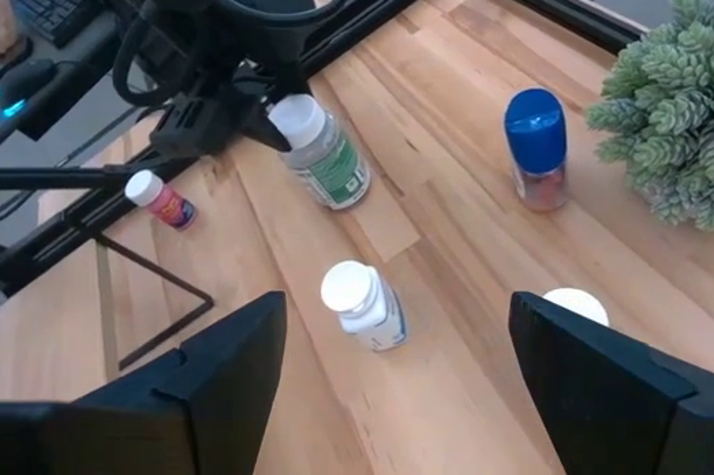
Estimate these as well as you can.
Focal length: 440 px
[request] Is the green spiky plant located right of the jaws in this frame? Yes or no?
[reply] Yes
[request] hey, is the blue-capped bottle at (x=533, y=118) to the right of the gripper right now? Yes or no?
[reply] Yes
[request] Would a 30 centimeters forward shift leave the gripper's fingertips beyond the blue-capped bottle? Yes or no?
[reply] Yes
